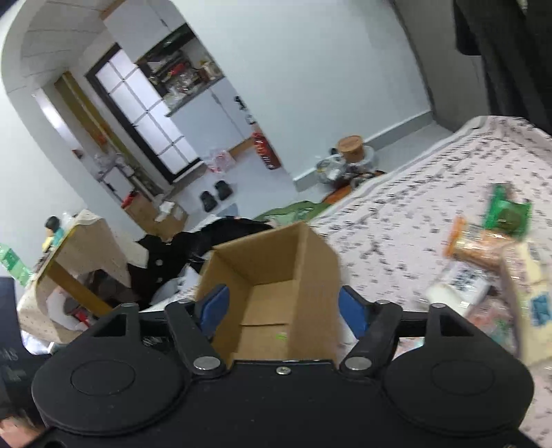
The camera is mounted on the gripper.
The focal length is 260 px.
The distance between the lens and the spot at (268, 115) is 4 feet.
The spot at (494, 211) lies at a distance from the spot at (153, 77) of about 10 feet.
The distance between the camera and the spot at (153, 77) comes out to 7 feet.
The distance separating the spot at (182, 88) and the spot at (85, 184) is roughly 5 feet.
